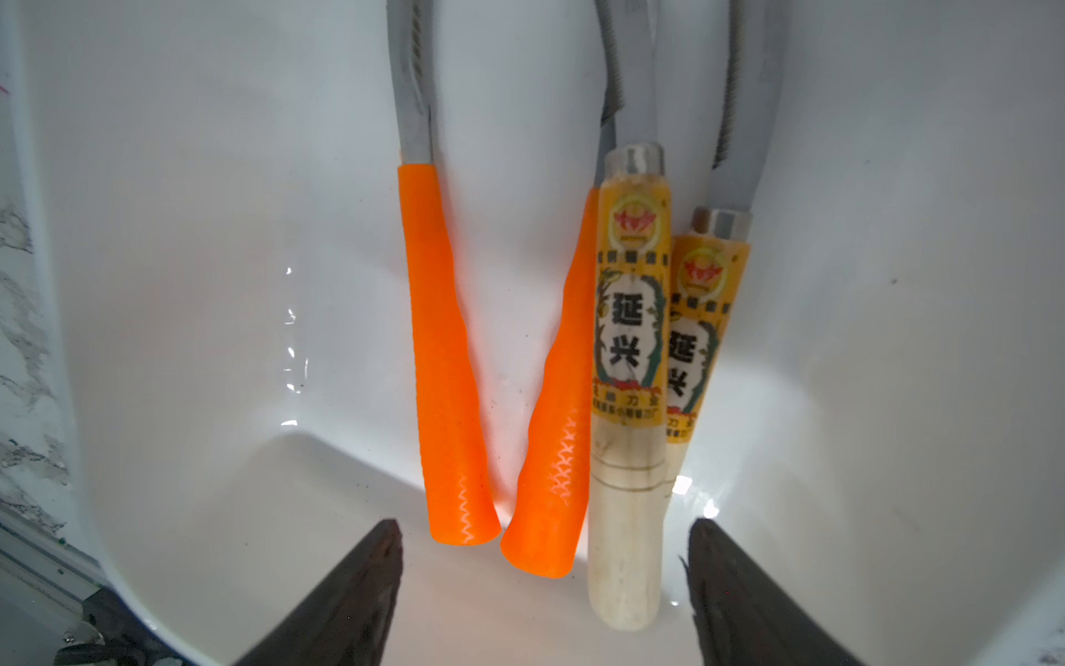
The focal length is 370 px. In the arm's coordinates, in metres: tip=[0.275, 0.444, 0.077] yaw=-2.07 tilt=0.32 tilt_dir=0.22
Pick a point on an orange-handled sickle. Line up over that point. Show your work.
Orange-handled sickle: at (463, 521)
Where the gripper would land: (562, 451)
Offset right in the picture ≈ -0.038 m
Offset up in the picture ≈ -0.031 m
Picture right, in the arm's axes = (cos(yaw), sin(yaw)) = (cos(-2.07), sin(-2.07)) = (-0.479, -0.878)
Picture up, in the arm's axes = (-sin(yaw), cos(yaw)) = (0.878, -0.479)
Move = offset right · picture right + offset up · picture up = -0.038 · (-0.479, -0.878) + (-0.031) · (0.878, -0.479) = (-0.009, 0.048) m
New position = tip + move = (0.275, 0.444) + (-0.009, 0.048) = (0.266, 0.492) m
Length of the move = √((-0.009)² + 0.048²) = 0.049 m
Lined up before moving (within 0.02 m)? 0.049 ≥ 0.02, so no
